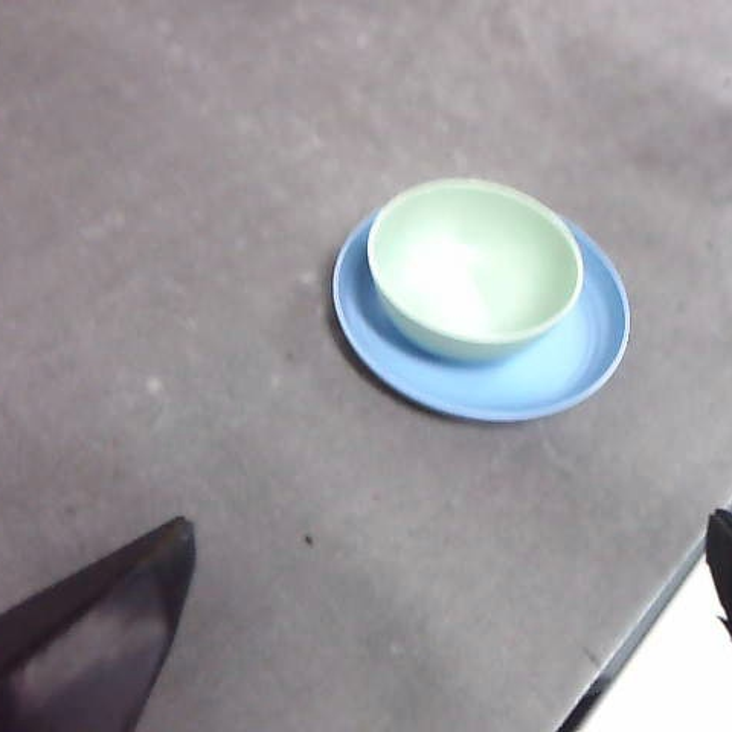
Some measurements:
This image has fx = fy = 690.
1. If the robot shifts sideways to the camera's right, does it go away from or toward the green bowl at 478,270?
Toward.
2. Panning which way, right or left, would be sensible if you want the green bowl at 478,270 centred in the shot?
Right.
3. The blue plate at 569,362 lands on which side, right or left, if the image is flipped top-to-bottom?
Right.
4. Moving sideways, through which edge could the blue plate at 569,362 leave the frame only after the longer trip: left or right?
Left.
